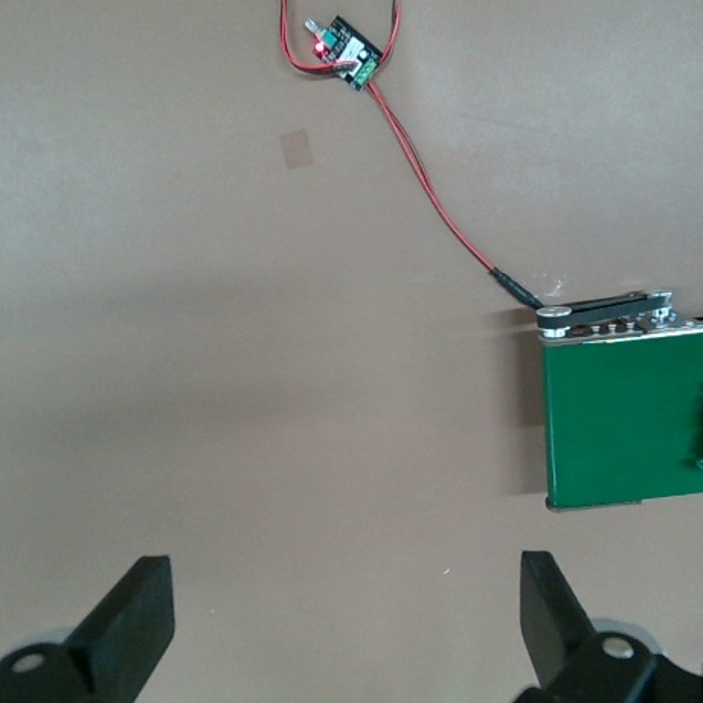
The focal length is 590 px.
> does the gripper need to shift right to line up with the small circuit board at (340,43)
no
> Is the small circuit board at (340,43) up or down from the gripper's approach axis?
up
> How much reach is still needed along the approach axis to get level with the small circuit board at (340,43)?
roughly 337 millimetres
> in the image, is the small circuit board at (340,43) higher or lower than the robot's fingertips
higher
